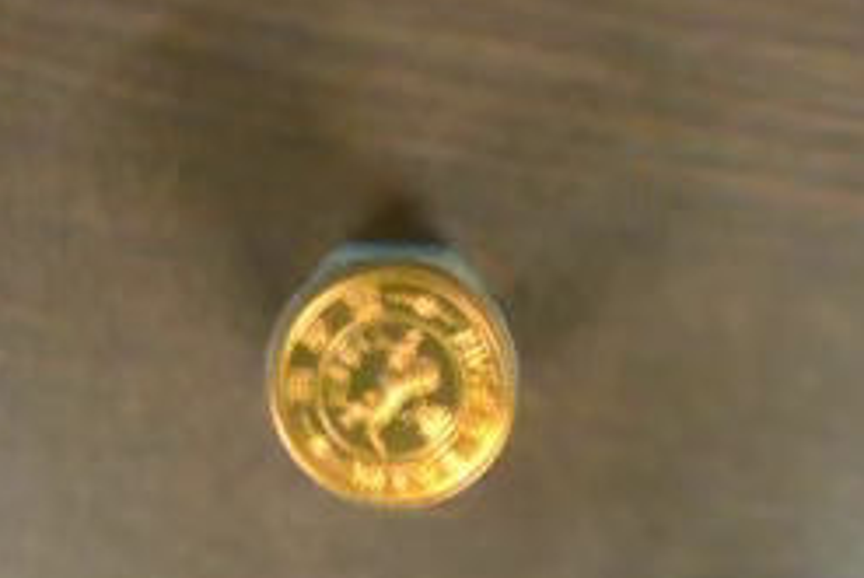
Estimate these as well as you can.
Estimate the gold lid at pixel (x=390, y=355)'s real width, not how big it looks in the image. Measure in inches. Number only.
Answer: 1.5
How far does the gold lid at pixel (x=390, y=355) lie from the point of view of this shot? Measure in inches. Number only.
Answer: 7.1
